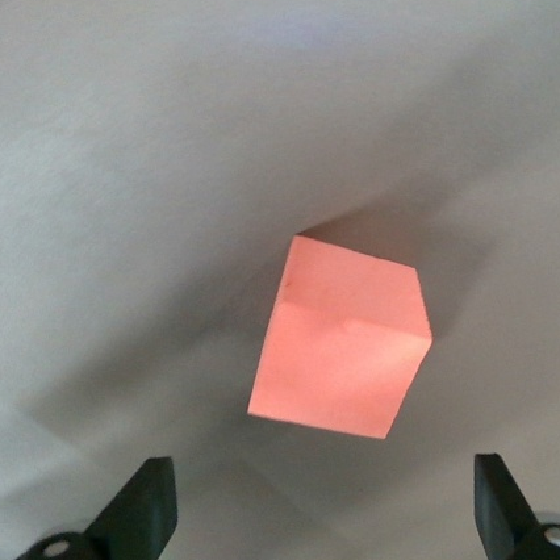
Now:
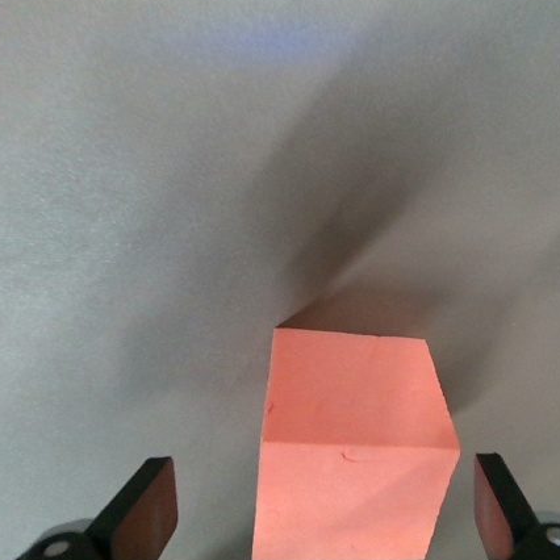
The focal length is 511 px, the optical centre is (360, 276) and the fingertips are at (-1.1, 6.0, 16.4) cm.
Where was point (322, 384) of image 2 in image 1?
[329, 277]
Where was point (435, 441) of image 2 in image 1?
[413, 330]
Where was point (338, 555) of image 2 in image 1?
[318, 420]
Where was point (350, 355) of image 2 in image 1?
[353, 265]
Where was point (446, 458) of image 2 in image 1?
[419, 344]
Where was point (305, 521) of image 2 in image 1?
[298, 381]
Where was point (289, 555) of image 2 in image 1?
[279, 411]
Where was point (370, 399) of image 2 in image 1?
[366, 295]
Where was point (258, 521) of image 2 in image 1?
[259, 374]
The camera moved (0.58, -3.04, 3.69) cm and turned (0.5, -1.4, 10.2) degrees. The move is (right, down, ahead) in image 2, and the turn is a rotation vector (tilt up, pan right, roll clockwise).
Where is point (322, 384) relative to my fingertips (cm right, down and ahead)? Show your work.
In image 1: (329, 277)
Lens distortion: small
Corrected for the turn = (329, 277) rotated by (-0.5, 1.4, -10.2) degrees = (343, 286)
Shift in y = 286 - 384 = -98 px
Pixels from centre = 286 - 276 = 10 px
Depth = (focal length * move down - pixels from centre * move ahead) / shift = (511 * (-3.04) - 10 * 3.69) / (-98) = (-1553.44 - 36.9) / (-98) = -1590.34 / (-98) = 16.2 cm
Right of the camera = (x - centre x) * depth / focal length = (322 - 360) * 16.2 / 511 = -1.2 cm
Down from the camera = (y - centre y) * depth / focal length = (384 - 276) * 16.2 / 511 = 3.4 cm
Offset = (right, down, depth) - fingertips = (-1.2, 3.4, 16.2) - (-1.1, 6.0, 16.4) = (-0.1, -2.6, -0.2) cm
Between the fingers? no
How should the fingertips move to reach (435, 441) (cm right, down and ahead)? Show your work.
In image 1: (413, 330)
Lens distortion: small
Corrected for the turn = (413, 330) rotated by (-0.5, 1.4, -10.2) degrees = (435, 323)
Shift in y = 323 - 441 = -118 px
Pixels from centre = 323 - 276 = 47 px
Depth = (focal length * move down - pixels from centre * move ahead) / shift = (511 * (-3.04) - 47 * 3.69) / (-118) = (-1553.44 - 173.43) / (-118) = -1726.87 / (-118) = 14.6 cm
Right of the camera = (x - centre x) * depth / focal length = (435 - 360) * 14.6 / 511 = 2.1 cm
Down from the camera = (y - centre y) * depth / focal length = (441 - 276) * 14.6 / 511 = 4.7 cm
Offset = (right, down, depth) - fingertips = (2.1, 4.7, 14.6) - (-1.1, 6.0, 16.4) = (3.2, -1.3, -1.8) cm
Between the fingers? maybe
